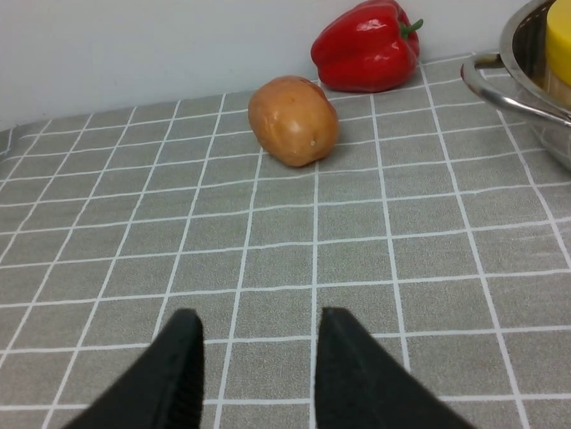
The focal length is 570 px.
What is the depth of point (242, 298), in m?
0.341
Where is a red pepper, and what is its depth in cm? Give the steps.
Location: (364, 52)
Opposite edges: (312, 45), (418, 45)
Apparent span = 418 - 312 = 106 px
Real span ≈ 8.9 cm
Distance from the camera = focal length × real span / apparent span = 570 × 8.9 / 106 = 47.9 cm
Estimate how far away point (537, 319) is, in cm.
28.9
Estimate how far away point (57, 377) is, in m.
0.323
